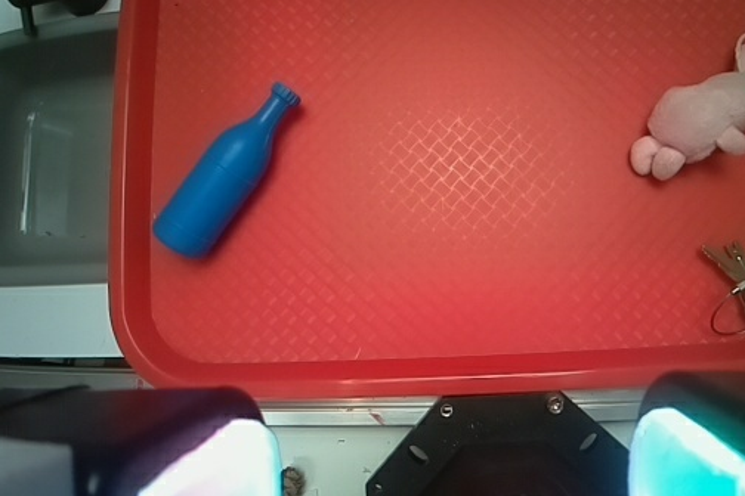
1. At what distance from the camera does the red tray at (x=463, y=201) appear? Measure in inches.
11.3 inches
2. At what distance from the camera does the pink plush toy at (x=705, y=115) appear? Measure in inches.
10.1 inches
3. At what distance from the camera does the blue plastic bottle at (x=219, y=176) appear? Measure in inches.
10.6 inches
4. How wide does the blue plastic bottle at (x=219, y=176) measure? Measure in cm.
3.3 centimeters
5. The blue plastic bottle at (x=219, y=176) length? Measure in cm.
11.4 centimeters
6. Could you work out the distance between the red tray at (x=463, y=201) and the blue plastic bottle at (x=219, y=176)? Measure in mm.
138 millimeters
